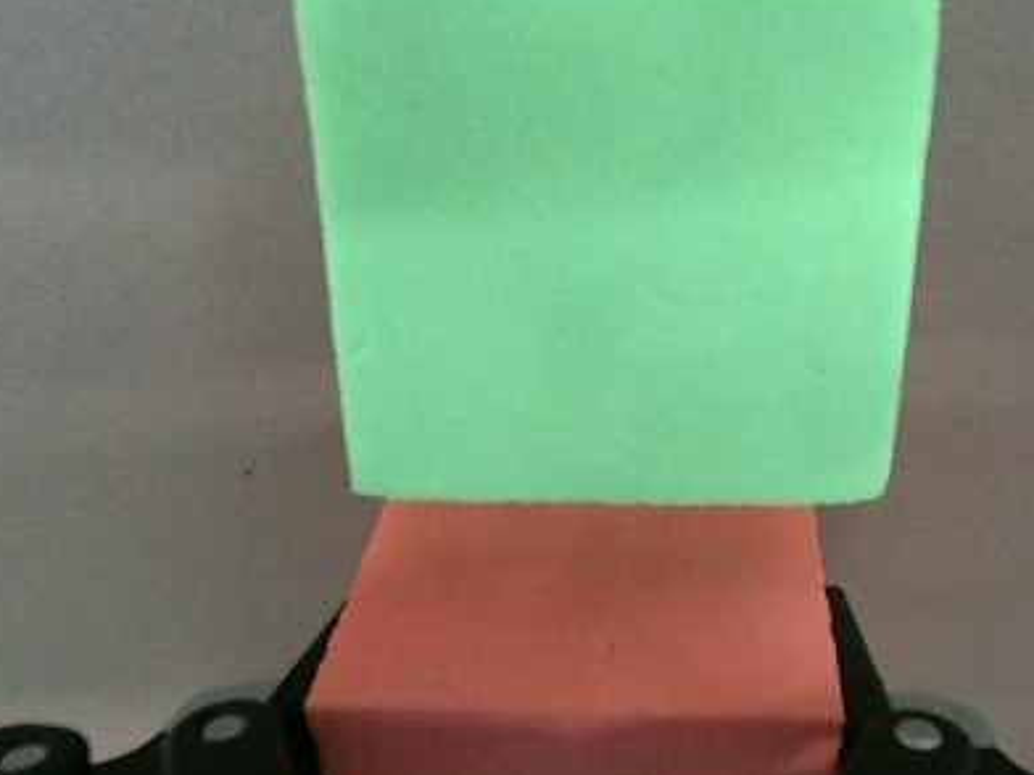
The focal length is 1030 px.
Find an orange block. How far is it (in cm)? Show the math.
Pixel: (571, 697)
Endpoints: (312, 698), (837, 698)
Span in pixels = 837 - 312 = 525 px
True span ~ 5.8 cm
Depth = focal length * true span / span in pixels = 1030 * 5.8 / 525 = 11.4 cm
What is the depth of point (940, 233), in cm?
16.3
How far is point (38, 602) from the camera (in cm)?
19.8
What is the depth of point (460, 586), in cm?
12.5
